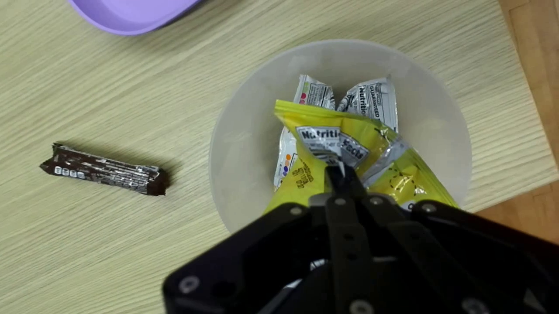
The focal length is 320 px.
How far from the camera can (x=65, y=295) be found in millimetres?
408

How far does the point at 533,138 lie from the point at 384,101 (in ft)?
0.529

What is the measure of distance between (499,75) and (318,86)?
0.174 meters

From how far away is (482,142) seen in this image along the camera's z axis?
31.3 centimetres

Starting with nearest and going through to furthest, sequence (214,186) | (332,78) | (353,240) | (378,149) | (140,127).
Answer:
(353,240) < (378,149) < (214,186) < (332,78) < (140,127)

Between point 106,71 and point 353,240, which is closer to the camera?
point 353,240

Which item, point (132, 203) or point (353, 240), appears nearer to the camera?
point (353, 240)

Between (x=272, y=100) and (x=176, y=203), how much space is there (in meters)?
0.171

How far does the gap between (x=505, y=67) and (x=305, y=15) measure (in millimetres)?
193

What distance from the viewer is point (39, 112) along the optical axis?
1.149 ft

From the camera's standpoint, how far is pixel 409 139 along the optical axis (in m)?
0.293

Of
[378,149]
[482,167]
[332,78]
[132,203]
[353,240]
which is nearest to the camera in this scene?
[353,240]

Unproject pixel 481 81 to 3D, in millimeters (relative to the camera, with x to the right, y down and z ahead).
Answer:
(187, -68, 300)

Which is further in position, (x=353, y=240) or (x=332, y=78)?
(x=332, y=78)

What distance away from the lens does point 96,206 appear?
14.67 inches

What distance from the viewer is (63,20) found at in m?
0.323

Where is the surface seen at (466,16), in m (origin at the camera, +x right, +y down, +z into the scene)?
(0.167, -0.124, 0.289)

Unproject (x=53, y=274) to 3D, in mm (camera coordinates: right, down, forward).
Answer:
(-289, 153, 402)

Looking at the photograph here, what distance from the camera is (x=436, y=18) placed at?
29.1 centimetres

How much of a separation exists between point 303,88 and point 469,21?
6.48 inches

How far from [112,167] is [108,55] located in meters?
0.116

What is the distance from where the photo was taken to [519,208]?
106.5 centimetres

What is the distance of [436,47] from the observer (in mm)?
297
